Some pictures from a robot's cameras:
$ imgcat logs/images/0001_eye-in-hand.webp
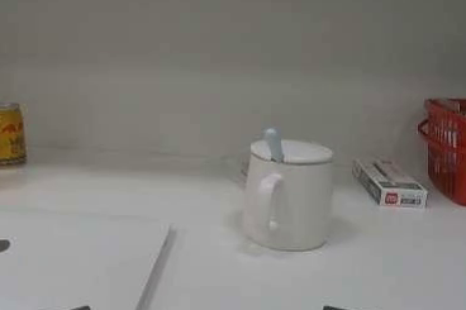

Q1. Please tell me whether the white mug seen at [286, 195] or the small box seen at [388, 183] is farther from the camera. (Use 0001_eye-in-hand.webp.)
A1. small box

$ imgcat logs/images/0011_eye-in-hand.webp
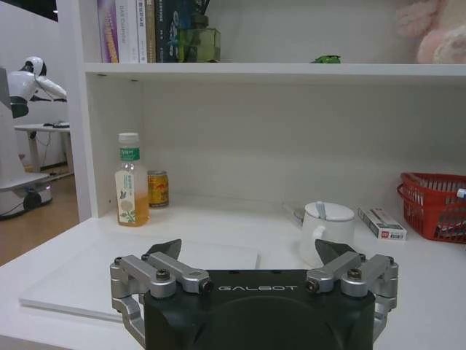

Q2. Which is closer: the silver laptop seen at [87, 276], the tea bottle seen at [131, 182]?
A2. silver laptop

